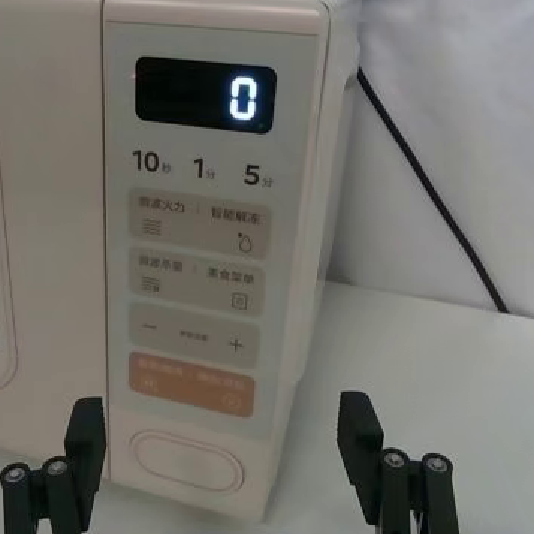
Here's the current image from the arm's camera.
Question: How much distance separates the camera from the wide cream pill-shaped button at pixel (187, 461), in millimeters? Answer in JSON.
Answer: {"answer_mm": 284}

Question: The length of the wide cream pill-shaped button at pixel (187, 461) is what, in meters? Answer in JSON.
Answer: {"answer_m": 0.056}

